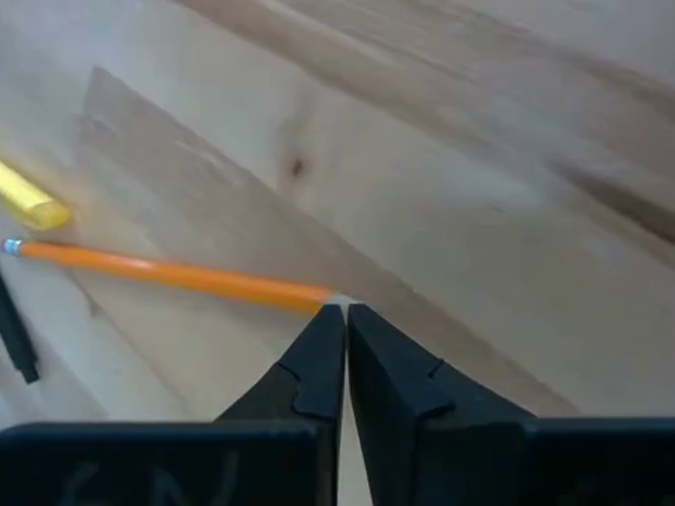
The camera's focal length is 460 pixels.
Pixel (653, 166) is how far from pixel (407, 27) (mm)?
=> About 55 millimeters apart.
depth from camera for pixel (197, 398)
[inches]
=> Approximately 6.3 inches.
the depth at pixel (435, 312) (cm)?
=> Approximately 10.9 centimeters.
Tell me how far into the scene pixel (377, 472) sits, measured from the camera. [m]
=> Around 0.082 meters.
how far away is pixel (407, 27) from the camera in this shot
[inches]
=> Close to 3.9 inches.
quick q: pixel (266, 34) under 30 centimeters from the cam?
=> Yes.
